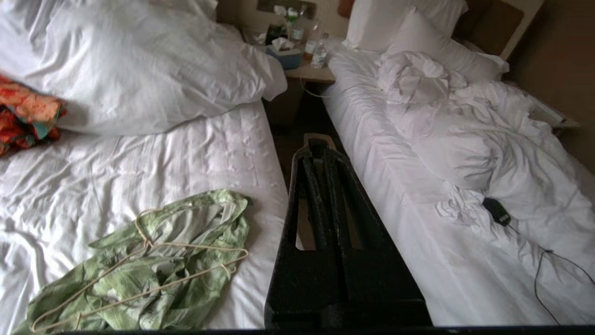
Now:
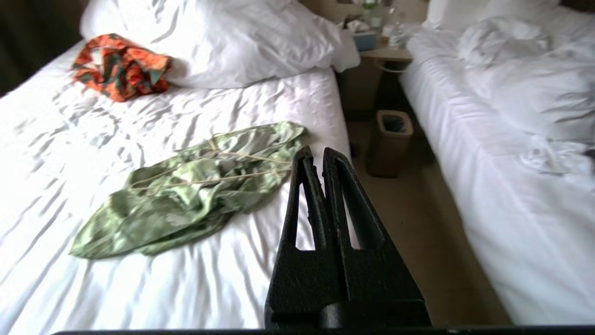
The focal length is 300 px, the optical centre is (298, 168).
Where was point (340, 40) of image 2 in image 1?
[271, 74]
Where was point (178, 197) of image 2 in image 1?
[109, 331]
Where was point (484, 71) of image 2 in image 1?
[404, 113]
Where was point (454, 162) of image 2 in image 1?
[380, 201]
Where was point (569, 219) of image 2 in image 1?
[477, 270]
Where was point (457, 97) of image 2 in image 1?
[381, 136]
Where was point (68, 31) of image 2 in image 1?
out of view
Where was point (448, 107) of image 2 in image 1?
[373, 144]
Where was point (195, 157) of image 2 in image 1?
[121, 257]
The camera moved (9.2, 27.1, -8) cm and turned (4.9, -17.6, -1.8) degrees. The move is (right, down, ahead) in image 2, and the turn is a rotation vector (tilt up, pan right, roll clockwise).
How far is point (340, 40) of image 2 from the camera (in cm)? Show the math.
In image 1: (271, 74)
Lens distortion: small
Corrected for the turn = (271, 74) rotated by (-4.9, 17.6, 1.8) degrees = (366, 101)
Parallax in y = 101 − 40 = 61 px
Pixels from centre = 101 − 168 = -67 px
Depth = (focal length × move down − pixels from centre × move ahead) / parallax = (300 × 27.1 − (-67) × (-8)) / 61 = (8130 − 536) / 61 = 7594 / 61 = 124.5 cm
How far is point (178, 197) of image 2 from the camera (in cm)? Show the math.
In image 1: (109, 331)
Lens distortion: small
Corrected for the turn = (109, 331) rotated by (-4.9, 17.6, 1.8) degrees = (210, 337)
Parallax in y = 337 − 197 = 140 px
Pixels from centre = 337 − 168 = 169 px
Depth = (focal length × move down − pixels from centre × move ahead) / parallax = (300 × 27.1 − 169 × (-8)) / 140 = (8130 − (-1352)) / 140 = 9482 / 140 = 67.7 cm
